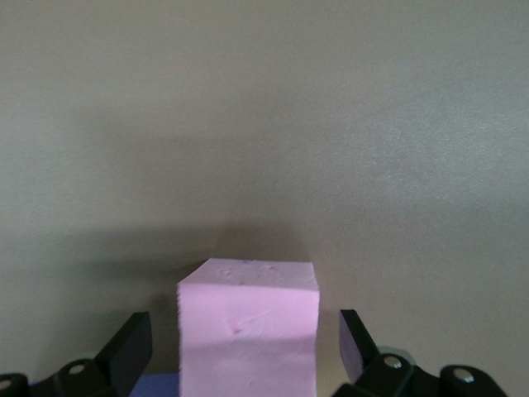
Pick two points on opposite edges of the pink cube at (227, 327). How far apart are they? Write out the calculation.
Actual span ≈ 5.8 cm
Edge pixels: (179, 327), (316, 327)
Span in the image = 316 - 179 = 137 px
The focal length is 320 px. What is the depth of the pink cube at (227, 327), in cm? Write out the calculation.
Distance = focal length × actual span / span in the image = 320 × 5.8 / 137 = 13.5 cm
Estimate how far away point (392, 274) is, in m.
0.188
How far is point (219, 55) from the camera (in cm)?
19.8
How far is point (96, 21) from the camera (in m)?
0.205
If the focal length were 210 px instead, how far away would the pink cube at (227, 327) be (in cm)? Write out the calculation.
Distance = focal length × actual span / span in the image = 210 × 5.8 / 137 = 8.9 cm
